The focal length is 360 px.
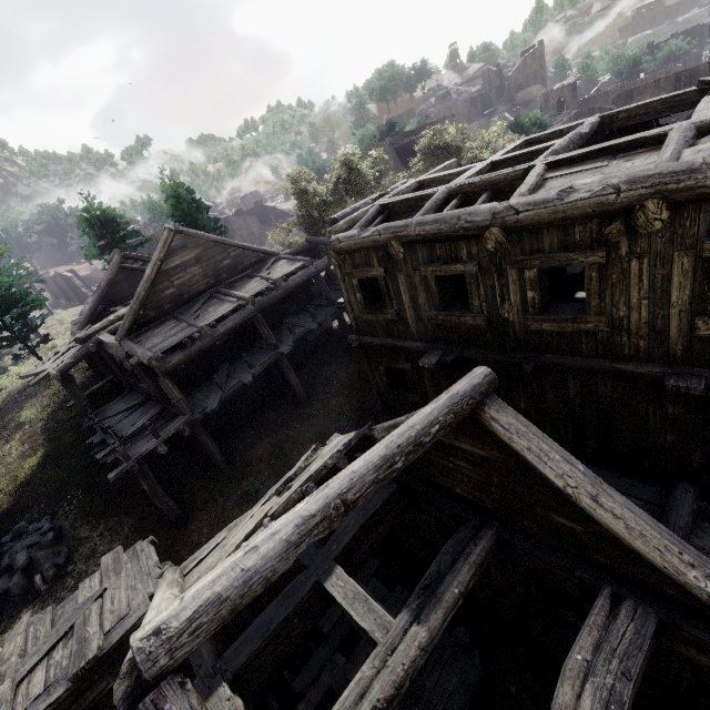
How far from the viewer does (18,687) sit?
21.5 feet

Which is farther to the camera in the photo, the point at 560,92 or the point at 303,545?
the point at 560,92

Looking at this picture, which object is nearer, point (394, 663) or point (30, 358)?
point (394, 663)

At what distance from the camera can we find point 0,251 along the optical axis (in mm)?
31703

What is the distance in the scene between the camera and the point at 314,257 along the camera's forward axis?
21.0 metres

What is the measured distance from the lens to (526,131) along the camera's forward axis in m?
30.2

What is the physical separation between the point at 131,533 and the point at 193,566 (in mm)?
9044

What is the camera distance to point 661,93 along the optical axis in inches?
1811

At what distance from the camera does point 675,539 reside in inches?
165

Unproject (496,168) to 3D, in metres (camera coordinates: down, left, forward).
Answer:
(-5.09, -3.85, 9.67)

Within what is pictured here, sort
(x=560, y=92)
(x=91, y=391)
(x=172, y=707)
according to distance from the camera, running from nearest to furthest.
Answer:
(x=172, y=707) < (x=91, y=391) < (x=560, y=92)

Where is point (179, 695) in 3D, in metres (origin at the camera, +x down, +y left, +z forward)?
(2.77, 1.43, 2.89)

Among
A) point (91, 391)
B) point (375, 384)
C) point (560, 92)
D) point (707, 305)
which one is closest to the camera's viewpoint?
point (707, 305)

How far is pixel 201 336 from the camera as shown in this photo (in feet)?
45.6

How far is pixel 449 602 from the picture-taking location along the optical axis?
5.40 m

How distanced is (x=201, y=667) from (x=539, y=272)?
858 cm

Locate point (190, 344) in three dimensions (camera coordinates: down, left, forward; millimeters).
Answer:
(-409, 6399, 13789)

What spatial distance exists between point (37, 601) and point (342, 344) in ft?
53.2

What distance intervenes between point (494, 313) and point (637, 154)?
3.40 metres

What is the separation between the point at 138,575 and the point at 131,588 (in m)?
0.34

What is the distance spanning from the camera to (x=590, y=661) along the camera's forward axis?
14.1 ft

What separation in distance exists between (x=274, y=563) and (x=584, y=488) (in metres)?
3.89
